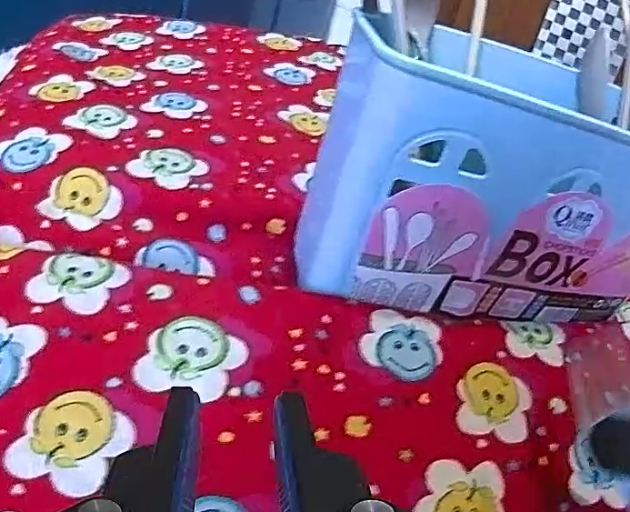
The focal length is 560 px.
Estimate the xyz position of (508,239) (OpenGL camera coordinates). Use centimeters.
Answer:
(8.1, 0.7, -22.4)

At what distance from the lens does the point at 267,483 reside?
0.547 feet

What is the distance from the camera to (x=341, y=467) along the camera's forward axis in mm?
94

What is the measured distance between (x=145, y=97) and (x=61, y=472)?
0.252 metres

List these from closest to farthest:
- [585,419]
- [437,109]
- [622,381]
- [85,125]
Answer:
1. [437,109]
2. [585,419]
3. [622,381]
4. [85,125]

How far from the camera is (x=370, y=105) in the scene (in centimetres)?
19.3

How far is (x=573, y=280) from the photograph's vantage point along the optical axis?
251 mm

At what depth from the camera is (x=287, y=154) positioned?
322mm

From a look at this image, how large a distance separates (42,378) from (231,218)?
0.430ft

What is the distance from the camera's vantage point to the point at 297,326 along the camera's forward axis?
8.70 inches

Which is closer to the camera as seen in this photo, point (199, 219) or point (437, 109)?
point (437, 109)

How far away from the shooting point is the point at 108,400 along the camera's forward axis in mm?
172

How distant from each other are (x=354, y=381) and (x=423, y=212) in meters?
0.069

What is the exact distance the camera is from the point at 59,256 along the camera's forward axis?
0.708 ft

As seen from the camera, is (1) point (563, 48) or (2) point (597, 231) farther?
(1) point (563, 48)

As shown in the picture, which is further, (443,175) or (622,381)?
(622,381)

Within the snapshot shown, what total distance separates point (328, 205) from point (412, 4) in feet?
0.301

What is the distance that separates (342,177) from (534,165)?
0.075 meters

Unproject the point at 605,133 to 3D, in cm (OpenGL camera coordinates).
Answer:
(11.4, 4.7, -19.4)

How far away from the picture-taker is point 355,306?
0.780ft

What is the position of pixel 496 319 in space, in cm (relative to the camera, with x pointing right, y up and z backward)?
(8.8, -3.0, -25.9)

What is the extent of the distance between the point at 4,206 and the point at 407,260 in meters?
0.183

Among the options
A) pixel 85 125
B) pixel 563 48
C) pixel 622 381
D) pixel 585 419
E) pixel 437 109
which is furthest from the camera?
pixel 563 48
